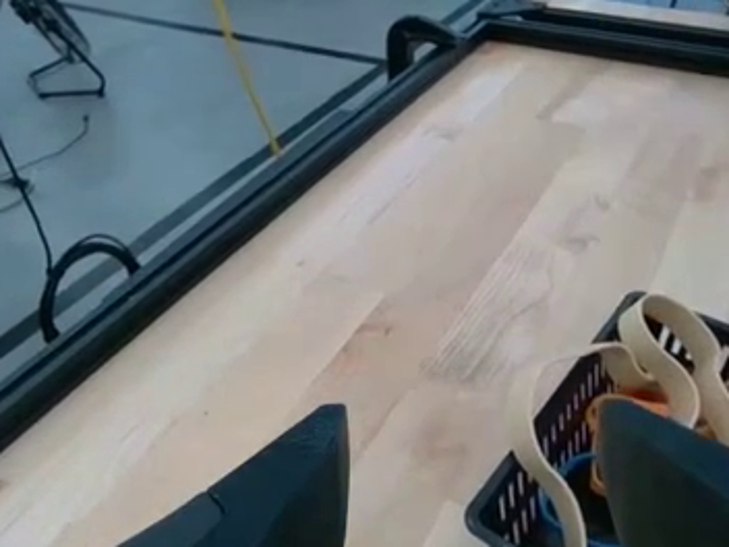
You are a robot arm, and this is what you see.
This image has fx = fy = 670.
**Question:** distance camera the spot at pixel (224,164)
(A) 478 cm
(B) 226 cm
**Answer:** B

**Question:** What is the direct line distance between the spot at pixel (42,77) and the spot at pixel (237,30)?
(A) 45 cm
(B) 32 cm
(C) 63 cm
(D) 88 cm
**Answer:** D

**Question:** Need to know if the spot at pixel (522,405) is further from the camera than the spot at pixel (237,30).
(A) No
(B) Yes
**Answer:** A

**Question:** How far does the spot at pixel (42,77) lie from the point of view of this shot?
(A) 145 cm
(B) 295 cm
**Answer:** B

